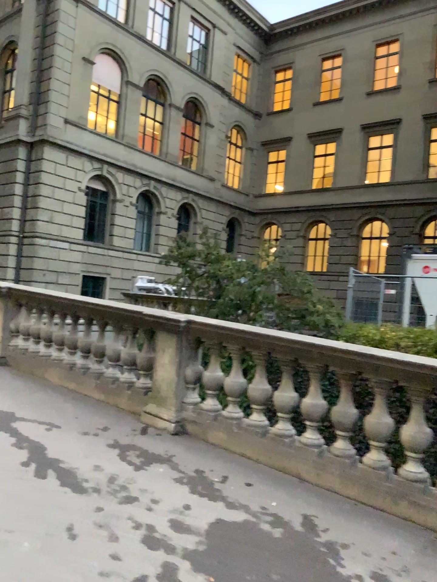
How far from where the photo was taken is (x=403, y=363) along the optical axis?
3.20 meters

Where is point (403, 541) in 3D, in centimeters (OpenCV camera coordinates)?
(110, 153, 289)

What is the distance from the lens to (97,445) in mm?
3891

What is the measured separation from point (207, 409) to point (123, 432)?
759 millimetres

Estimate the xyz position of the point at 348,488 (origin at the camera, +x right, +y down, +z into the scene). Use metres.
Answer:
(0.91, 1.43, 3.40)

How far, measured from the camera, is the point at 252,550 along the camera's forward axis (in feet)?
8.75

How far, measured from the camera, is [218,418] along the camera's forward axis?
13.7 feet

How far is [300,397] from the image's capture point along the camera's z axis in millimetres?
3771

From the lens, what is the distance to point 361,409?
3.47 meters

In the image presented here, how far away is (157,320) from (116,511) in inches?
78.0

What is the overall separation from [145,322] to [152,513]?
7.06 ft

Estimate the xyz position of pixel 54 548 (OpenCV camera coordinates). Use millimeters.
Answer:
(-841, 1360, 2502)

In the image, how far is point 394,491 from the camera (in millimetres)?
3234

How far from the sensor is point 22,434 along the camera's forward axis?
3.98m

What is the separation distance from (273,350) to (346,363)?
63 cm

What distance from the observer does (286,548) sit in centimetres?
272

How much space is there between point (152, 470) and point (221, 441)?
763 mm
